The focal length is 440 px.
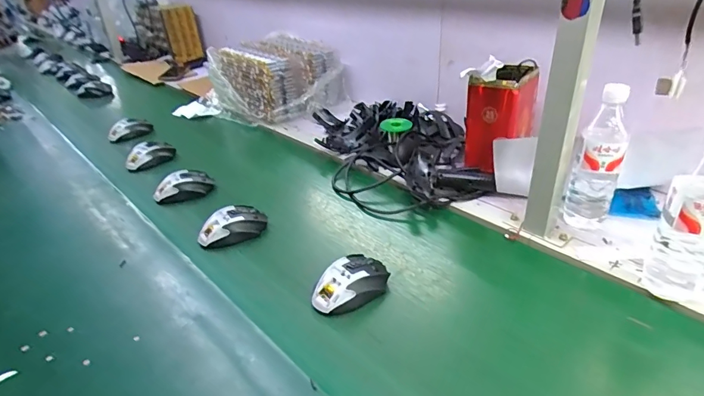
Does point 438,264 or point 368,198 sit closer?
point 438,264

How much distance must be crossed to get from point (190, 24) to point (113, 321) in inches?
54.11

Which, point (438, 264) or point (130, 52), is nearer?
point (438, 264)

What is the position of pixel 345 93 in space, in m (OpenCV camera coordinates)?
(-0.018, -0.302, 1.261)

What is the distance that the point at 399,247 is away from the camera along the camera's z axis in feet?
2.29

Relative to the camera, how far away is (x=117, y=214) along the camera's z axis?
2.644 feet

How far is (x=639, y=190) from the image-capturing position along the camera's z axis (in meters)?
0.77

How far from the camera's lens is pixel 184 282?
0.65 meters

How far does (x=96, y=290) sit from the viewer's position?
2.250 feet

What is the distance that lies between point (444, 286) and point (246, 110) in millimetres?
799

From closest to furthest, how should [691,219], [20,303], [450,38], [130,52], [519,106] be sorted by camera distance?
[691,219]
[20,303]
[519,106]
[450,38]
[130,52]

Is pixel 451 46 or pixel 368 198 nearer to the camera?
pixel 368 198

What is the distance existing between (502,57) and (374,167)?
1.200 feet

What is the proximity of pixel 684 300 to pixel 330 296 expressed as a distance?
0.46m

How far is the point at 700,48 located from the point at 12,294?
43.79 inches

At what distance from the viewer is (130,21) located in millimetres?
1806

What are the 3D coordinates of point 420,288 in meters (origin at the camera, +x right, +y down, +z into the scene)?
(0.098, 0.129, 0.623)

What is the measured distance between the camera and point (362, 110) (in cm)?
113.6

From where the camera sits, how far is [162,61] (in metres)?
1.70

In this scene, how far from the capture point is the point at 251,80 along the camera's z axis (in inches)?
44.42

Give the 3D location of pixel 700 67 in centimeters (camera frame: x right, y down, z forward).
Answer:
(53.2, -19.9, 66.6)

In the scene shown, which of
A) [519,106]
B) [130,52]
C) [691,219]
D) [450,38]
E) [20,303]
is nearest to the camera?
[691,219]

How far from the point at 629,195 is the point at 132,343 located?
826 mm
